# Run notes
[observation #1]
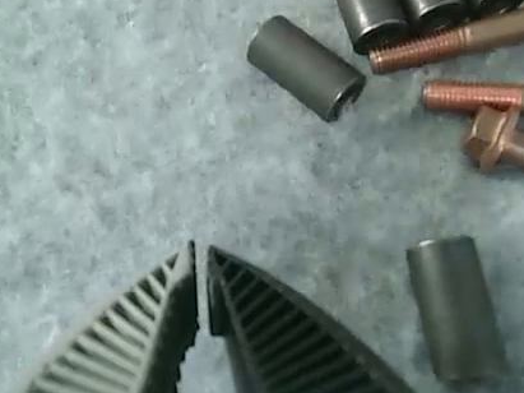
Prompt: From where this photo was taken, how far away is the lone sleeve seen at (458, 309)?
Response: 14.1 cm.

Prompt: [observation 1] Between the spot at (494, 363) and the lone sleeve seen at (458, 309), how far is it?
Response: 1.5 cm.

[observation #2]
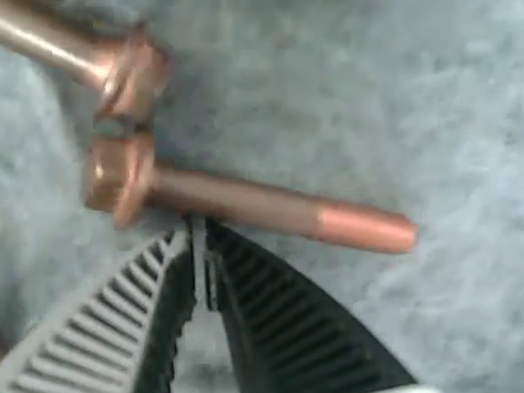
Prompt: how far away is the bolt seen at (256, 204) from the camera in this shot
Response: 12.3 cm.

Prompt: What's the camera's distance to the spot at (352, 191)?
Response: 13.7 cm.

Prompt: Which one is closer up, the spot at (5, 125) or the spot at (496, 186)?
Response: The spot at (5, 125).

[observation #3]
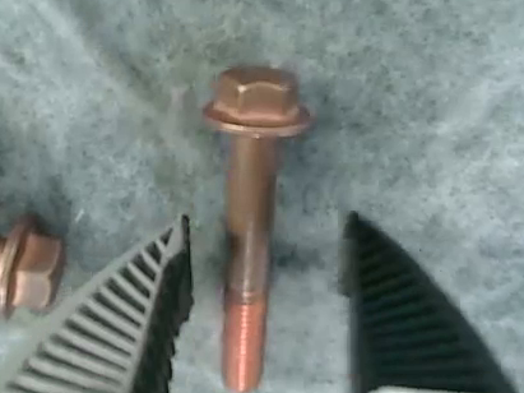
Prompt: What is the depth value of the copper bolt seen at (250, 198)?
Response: 11.8 cm.

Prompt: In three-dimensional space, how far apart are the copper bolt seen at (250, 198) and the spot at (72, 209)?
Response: 4.1 cm.

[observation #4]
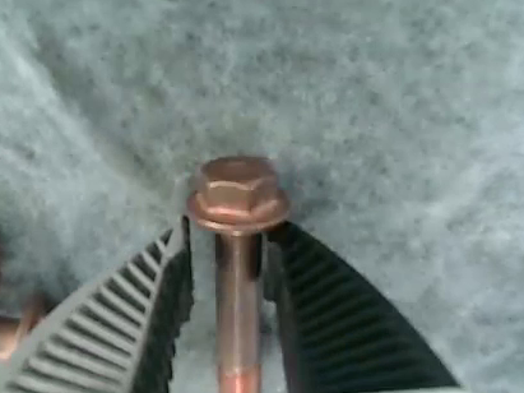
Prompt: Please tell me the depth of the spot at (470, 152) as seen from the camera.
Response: 12.1 cm.

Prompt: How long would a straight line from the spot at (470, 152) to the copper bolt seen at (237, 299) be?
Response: 5.7 cm.

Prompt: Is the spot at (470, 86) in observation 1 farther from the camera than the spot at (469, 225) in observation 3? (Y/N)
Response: Y.

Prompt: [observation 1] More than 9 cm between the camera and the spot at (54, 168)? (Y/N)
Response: Y.

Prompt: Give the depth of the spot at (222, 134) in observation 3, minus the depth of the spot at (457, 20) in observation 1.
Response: -4.0 cm.

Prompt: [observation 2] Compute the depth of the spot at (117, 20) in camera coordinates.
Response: 11.2 cm.

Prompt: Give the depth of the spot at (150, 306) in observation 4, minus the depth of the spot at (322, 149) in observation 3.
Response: -2.5 cm.

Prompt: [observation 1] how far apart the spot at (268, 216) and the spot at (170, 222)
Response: 2.9 cm.

